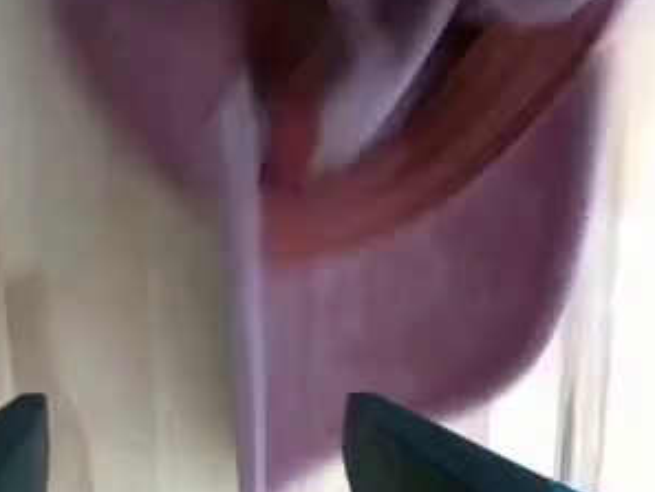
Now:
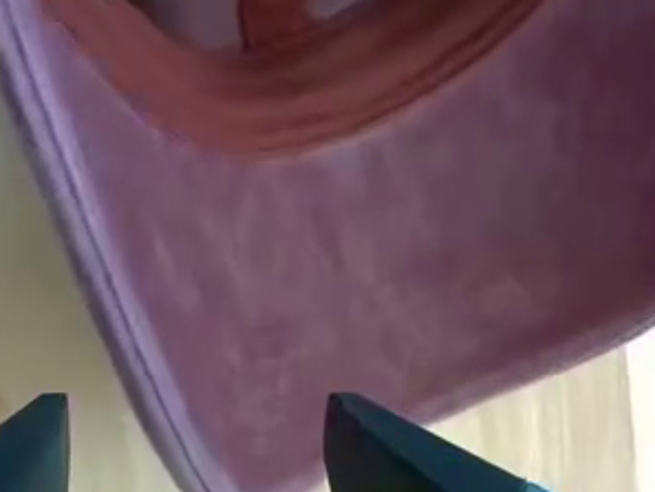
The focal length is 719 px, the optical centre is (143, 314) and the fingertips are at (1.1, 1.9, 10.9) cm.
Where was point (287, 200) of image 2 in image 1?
[296, 295]
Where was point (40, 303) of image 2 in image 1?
[112, 339]
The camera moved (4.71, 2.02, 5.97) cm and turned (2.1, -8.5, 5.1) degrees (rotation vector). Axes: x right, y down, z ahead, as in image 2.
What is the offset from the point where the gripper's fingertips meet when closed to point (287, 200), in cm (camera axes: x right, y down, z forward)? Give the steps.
Same point in image 1: (296, 295)
Lens distortion: small
Without the rotation = (296, 295) rotated by (-2.1, 8.5, -5.1) degrees = (410, 302)
Parallax in x = 410 - 287 = 123 px
Pixels from centre = 410 - 143 = 267 px
Depth = (focal length × move right - pixels from centre × move ahead) / parallax = (719 × 4.71 - 267 × 5.97) / 123 = (3386.49 - 1593.99) / 123 = 1792.5 / 123 = 14.6 cm
Right of the camera = (x - centre x) × depth / focal length = (287 - 143) × 14.6 / 719 = 2.9 cm
Down from the camera = (y - centre y) × depth / focal length = (200 - 314) × 14.6 / 719 = -2.3 cm
From the fingertips = (right, down, depth) - fingertips = (2.9, -2.3, 14.6) - (1.1, 1.9, 10.9) = (1.8, -4.2, 3.7) cm
Would the fingertips close on that exact spot? no
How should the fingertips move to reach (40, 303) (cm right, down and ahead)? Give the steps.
Same point in image 1: (112, 339)
Lens distortion: small
Without the rotation = (112, 339) rotated by (-2.1, 8.5, -5.1) degrees = (222, 364)
Parallax in x = 222 - 40 = 182 px
Pixels from centre = 222 - 143 = 79 px
Depth = (focal length × move right - pixels from centre × move ahead) / parallax = (719 × 4.71 - 79 × 5.97) / 182 = (3386.49 - 471.63) / 182 = 2914.86 / 182 = 16.0 cm
Right of the camera = (x - centre x) × depth / focal length = (40 - 143) × 16.0 / 719 = -2.3 cm
Down from the camera = (y - centre y) × depth / focal length = (303 - 314) × 16.0 / 719 = -0.2 cm
From the fingertips = (right, down, depth) - fingertips = (-2.3, -0.2, 16.0) - (1.1, 1.9, 10.9) = (-3.4, -2.1, 5.1) cm
Would the fingertips close on that exact spot? no
